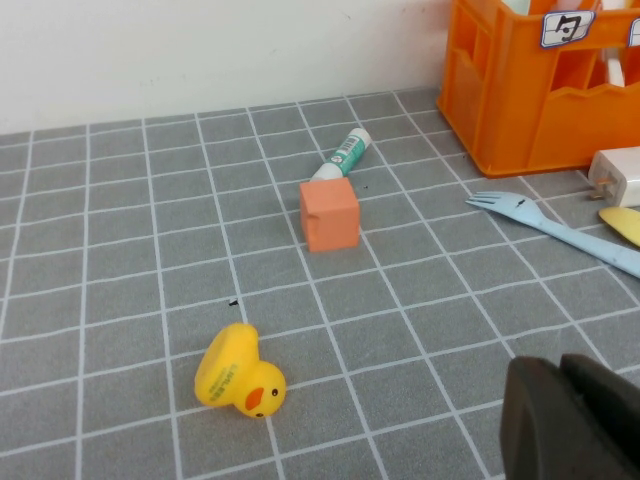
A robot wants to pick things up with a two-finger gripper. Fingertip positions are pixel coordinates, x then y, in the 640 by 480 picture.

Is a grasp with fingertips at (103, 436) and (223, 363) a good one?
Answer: No

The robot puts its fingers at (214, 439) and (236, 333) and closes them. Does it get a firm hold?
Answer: Yes

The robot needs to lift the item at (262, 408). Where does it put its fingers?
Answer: [[177, 395], [301, 371]]

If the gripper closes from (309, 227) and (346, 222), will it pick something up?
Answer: No

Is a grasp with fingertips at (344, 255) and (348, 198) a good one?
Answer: Yes

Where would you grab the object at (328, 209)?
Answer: [[288, 230], [366, 219]]

